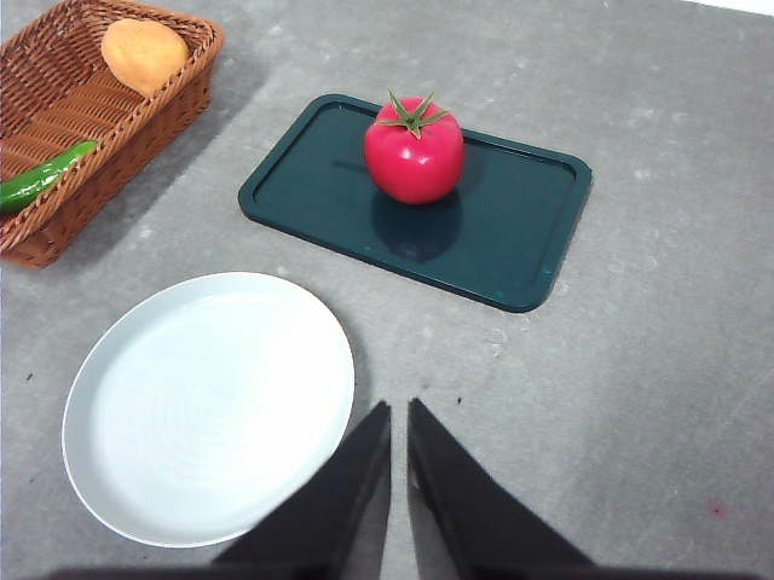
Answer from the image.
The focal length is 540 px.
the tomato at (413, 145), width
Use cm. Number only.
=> 7.5
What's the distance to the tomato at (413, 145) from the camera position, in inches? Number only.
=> 15.6
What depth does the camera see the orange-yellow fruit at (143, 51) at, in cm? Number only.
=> 48.0
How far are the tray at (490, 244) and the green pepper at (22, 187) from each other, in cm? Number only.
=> 37.5
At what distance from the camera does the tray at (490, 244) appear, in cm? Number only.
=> 42.2
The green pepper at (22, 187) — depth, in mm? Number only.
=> 437
